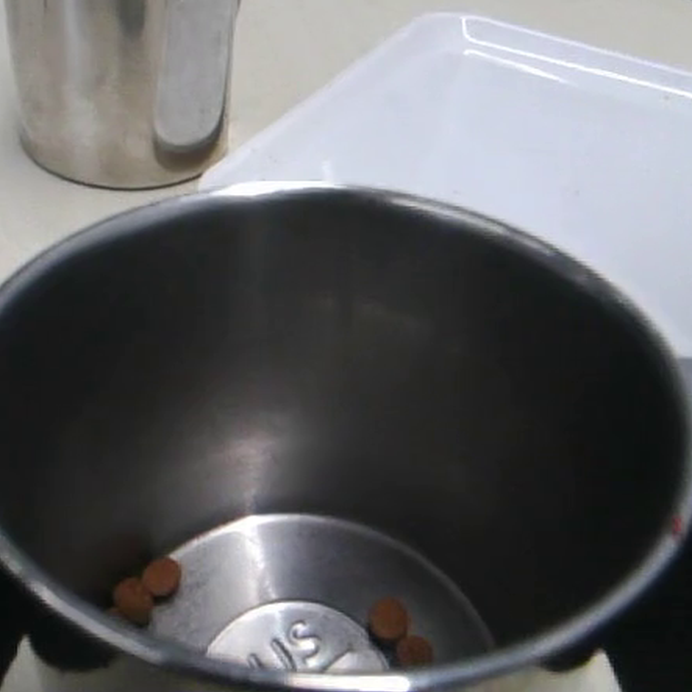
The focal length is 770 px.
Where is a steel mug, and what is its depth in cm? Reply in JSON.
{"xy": [119, 28], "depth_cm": 24.0}
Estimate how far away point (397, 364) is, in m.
0.126
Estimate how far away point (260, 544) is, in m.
0.077
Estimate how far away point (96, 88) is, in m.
0.253
